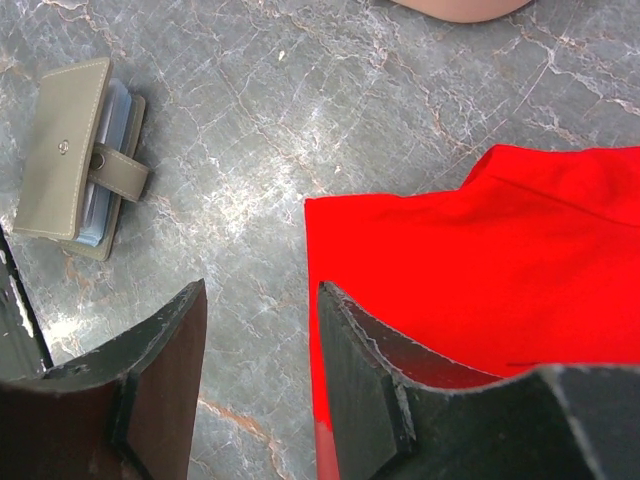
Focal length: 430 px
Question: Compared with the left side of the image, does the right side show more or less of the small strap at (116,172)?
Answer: less

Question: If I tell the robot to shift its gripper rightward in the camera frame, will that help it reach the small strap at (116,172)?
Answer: no

